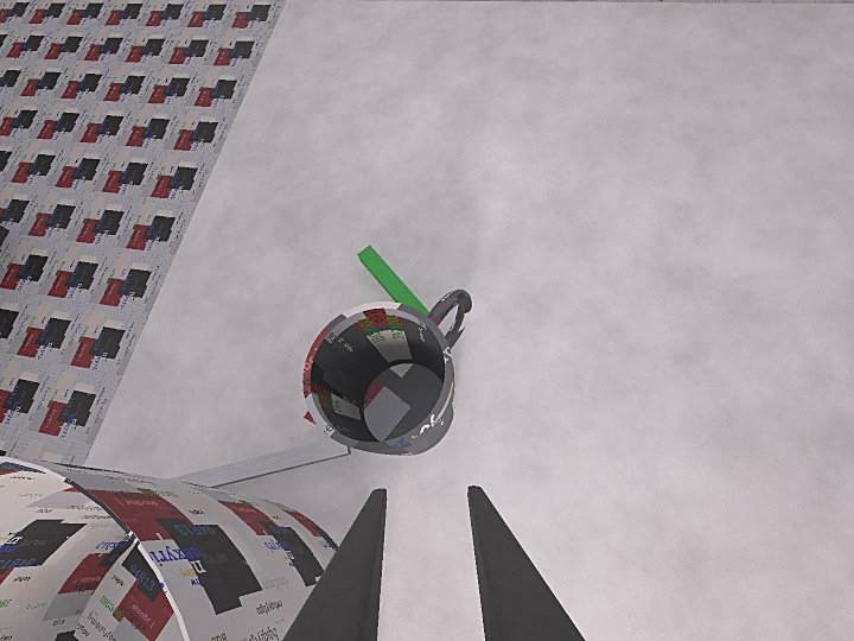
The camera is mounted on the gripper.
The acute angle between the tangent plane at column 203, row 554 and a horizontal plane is 89 degrees.
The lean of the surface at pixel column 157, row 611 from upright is 90 degrees.
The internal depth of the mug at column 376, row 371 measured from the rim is 9.6 cm.
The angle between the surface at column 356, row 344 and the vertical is 4 degrees.
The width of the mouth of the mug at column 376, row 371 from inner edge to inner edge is 8.2 cm.
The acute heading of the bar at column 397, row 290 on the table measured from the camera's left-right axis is 52 degrees.
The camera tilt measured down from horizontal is 67 degrees.
